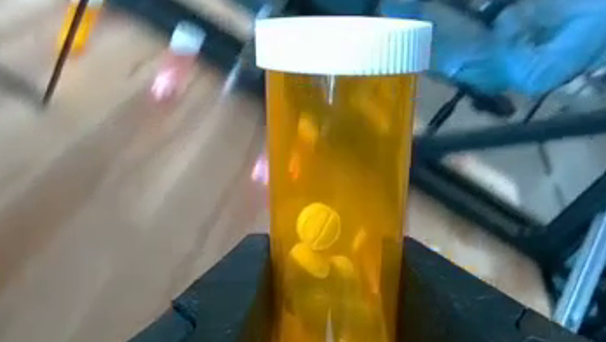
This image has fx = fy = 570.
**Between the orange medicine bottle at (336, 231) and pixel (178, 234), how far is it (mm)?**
approx. 328 mm

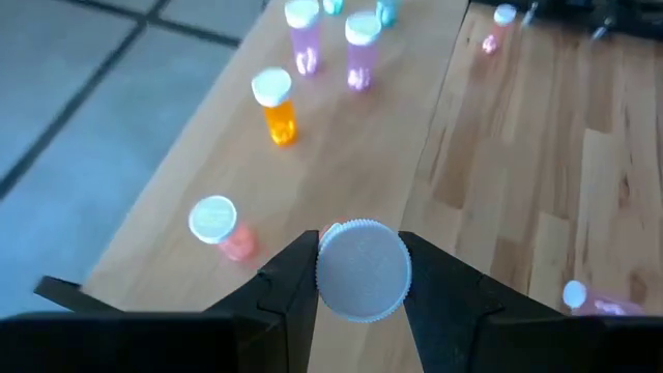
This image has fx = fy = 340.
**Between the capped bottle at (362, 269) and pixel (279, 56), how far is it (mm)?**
approx. 274 mm

